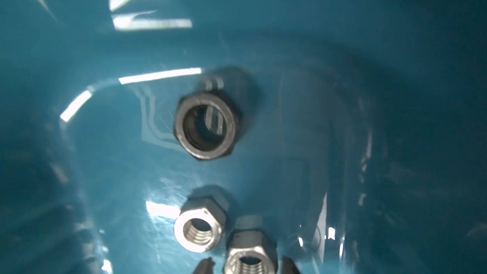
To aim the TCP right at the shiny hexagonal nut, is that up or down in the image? up
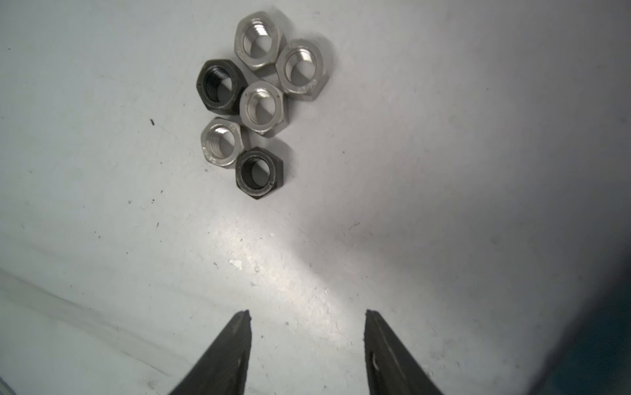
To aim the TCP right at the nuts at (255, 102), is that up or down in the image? up
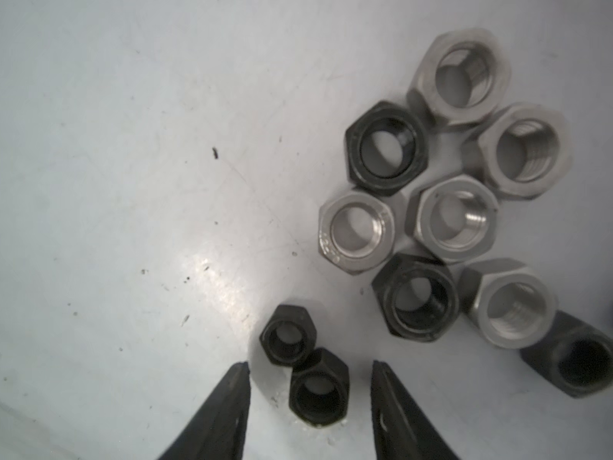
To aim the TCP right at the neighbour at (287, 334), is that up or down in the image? up
